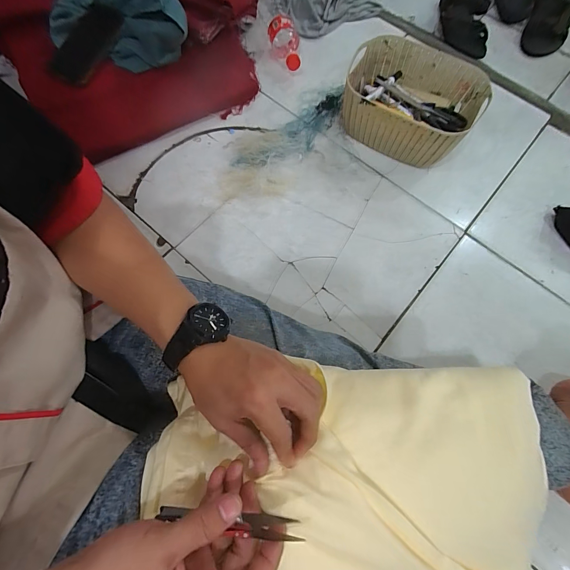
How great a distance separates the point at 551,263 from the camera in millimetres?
572

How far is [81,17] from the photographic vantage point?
0.56 m

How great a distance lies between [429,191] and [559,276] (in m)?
0.28

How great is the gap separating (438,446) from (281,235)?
16.45 inches

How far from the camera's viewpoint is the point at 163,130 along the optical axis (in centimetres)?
64.6

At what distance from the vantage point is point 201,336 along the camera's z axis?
10.65 inches

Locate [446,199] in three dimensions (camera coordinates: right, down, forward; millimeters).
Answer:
(323, -171, 604)

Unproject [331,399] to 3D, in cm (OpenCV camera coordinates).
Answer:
(4.8, 11.9, 31.2)

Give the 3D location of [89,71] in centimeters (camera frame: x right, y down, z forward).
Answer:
(-36.9, -40.5, 57.0)

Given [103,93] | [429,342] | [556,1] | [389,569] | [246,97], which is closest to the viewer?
[389,569]

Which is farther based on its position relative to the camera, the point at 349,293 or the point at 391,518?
the point at 349,293

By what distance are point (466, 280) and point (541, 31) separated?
0.85 metres

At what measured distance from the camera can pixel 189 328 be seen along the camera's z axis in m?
0.27

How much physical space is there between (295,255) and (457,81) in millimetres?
473

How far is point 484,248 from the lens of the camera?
583 mm

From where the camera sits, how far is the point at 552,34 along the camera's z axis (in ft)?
2.75

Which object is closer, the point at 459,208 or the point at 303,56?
the point at 459,208

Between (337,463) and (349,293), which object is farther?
(349,293)

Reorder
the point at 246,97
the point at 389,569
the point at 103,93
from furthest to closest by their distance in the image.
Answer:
the point at 246,97, the point at 103,93, the point at 389,569

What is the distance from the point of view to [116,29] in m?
0.56

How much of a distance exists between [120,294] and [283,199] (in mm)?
394

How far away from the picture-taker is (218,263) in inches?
22.35

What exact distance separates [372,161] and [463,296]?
1.073ft
